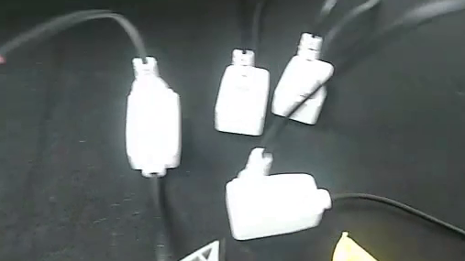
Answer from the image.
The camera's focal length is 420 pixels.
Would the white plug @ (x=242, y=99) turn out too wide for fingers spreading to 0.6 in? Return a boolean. True
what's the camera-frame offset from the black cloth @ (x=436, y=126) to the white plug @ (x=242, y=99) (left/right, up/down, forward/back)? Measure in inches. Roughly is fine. 5 in left, 0 in up and 1 in back.
